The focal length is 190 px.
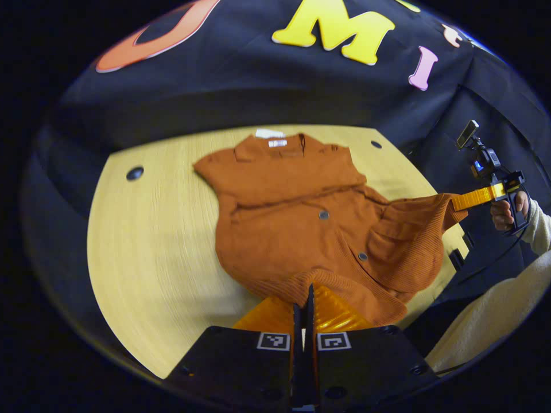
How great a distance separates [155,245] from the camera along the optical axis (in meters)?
0.279

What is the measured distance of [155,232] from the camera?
0.294 m

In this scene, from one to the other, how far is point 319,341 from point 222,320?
249 mm

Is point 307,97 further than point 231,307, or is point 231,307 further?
point 307,97

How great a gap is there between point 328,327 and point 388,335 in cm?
3.4

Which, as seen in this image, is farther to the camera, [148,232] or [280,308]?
[148,232]

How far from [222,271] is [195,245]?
0.240ft

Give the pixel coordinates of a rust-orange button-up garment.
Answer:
[288, 218]

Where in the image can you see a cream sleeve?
(548, 229)

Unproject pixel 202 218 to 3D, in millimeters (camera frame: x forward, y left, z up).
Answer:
(334, 140, -26)

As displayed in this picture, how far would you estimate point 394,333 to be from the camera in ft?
0.168

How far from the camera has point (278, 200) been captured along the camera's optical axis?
14.41 inches

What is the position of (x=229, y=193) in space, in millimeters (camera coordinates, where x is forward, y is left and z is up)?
(356, 92, 30)

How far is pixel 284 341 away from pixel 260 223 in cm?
28.4

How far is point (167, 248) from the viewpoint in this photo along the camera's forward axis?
28.4cm

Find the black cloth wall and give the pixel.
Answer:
[260, 92]

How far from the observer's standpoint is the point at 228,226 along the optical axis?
1.076 ft

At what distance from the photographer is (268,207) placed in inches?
14.33

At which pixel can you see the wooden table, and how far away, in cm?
(151,241), 28.2 cm

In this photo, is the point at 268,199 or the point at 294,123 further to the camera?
the point at 294,123

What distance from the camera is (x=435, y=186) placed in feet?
2.151
